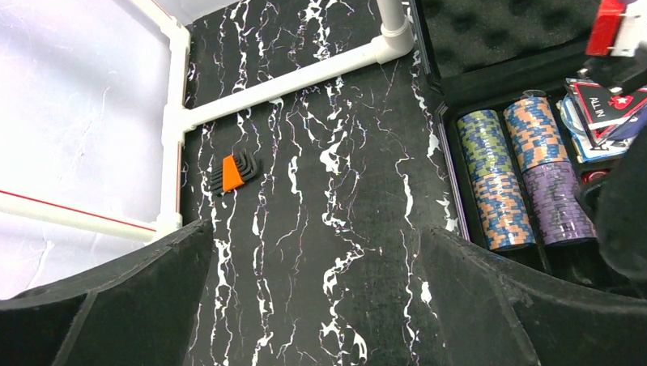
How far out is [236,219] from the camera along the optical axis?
0.47m

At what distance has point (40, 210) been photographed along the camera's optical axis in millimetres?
327

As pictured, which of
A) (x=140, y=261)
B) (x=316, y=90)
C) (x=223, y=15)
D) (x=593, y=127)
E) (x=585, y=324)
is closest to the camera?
(x=585, y=324)

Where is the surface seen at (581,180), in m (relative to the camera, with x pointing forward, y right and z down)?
(0.312, 0.232, -0.003)

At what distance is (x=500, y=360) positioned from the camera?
0.08 m

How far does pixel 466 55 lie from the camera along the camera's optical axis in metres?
0.35

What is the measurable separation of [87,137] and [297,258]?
32.2 centimetres

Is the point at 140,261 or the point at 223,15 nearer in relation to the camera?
the point at 140,261

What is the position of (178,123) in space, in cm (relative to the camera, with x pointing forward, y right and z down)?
(54.7, -22.7, -9.3)

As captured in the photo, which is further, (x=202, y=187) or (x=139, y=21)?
(x=139, y=21)

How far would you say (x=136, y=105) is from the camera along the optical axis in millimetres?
543

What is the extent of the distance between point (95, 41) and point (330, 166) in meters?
0.39

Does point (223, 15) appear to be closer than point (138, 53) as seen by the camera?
No

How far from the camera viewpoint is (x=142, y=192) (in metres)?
0.51

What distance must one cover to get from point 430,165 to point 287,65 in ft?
0.89

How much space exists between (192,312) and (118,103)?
19.35 inches

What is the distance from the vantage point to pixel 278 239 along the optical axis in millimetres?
438

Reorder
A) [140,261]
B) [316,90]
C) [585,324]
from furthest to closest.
[316,90], [140,261], [585,324]

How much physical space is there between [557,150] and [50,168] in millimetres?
541

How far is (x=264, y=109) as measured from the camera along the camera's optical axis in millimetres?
516

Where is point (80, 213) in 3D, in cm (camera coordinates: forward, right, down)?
(36.0, -25.4, 3.2)

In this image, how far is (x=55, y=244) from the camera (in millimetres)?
396

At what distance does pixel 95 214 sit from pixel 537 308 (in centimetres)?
42.4
